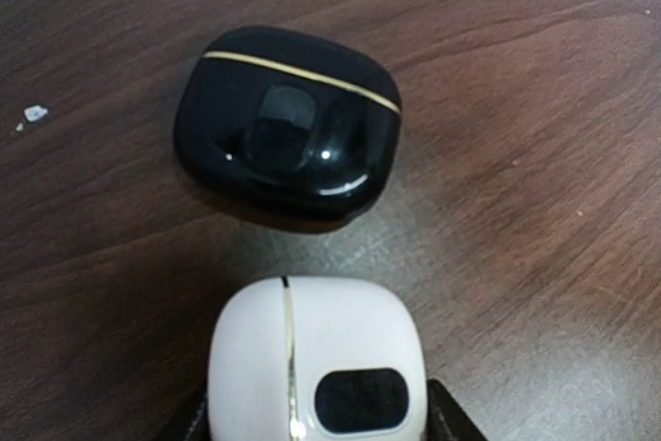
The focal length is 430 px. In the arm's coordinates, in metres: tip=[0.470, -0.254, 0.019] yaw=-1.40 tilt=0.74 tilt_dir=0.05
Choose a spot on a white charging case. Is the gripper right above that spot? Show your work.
White charging case: at (316, 384)
Where the gripper would land: (320, 402)
Gap right in the image ≈ -0.003 m
Gap up in the image ≈ 0.010 m
Image right, in the arm's axes = (cos(yaw), sin(yaw)) = (cos(-1.40), sin(-1.40)) = (0.170, -0.985)
Image up, in the arm's axes = (-sin(yaw), cos(yaw)) = (0.985, 0.170)
Move = gap right * image right + gap up * image up = -0.003 * (0.170, -0.985) + 0.010 * (0.985, 0.170) = (0.009, 0.005) m
Goal = tip + move = (0.470, -0.254) + (0.009, 0.005) = (0.479, -0.249) m
Distance to move = sqrt(0.009^2 + 0.005^2) = 0.010 m
Lined up (within 0.02 m)? 0.010 < 0.02, so yes
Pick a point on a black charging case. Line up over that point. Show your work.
Black charging case: at (288, 122)
Where the gripper would land: (320, 402)
Gap right in the image ≈ -0.010 m
Gap up in the image ≈ 0.063 m
Image right, in the arm's axes = (cos(yaw), sin(yaw)) = (cos(-1.40), sin(-1.40)) = (0.170, -0.985)
Image up, in the arm's axes = (-sin(yaw), cos(yaw)) = (0.985, 0.170)
Move = gap right * image right + gap up * image up = -0.010 * (0.170, -0.985) + 0.063 * (0.985, 0.170) = (0.060, 0.021) m
Goal = tip + move = (0.470, -0.254) + (0.060, 0.021) = (0.530, -0.233) m
Distance to move = sqrt(0.060^2 + 0.021^2) = 0.064 m
Lined up to begin with (within 0.02 m)? 0.064 >= 0.02, so no
